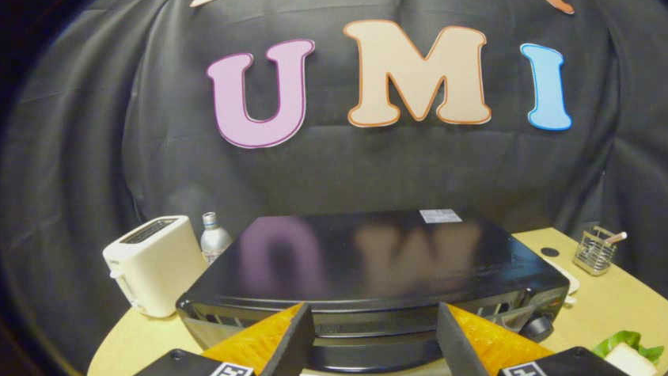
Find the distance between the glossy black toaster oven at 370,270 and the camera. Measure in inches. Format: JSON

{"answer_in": 8.0}

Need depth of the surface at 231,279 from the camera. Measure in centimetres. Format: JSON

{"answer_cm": 19.7}

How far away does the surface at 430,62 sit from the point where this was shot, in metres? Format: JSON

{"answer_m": 0.517}

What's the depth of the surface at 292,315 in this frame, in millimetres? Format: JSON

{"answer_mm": 125}

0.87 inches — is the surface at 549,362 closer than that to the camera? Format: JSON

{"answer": false}

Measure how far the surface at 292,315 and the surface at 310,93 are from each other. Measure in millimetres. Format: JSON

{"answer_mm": 559}

